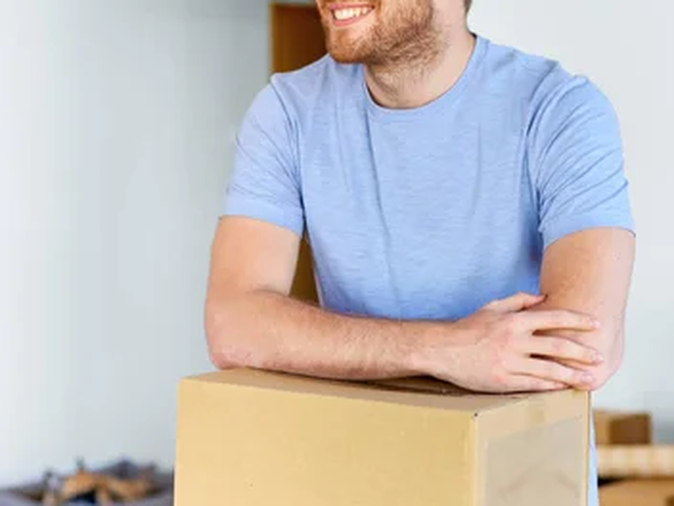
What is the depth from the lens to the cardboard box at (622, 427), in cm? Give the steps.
Opposite edges: (594, 427), (652, 426)
True size across the line of sight ~ 17.4 cm
Apparent size = sqrt((652 - 594)**2 + (427 - 426)**2) = 58 px
Focal length ~ 1560 px
Depth = focal length * true size / apparent size = 1560 * 17.4 / 58 = 468.0 cm
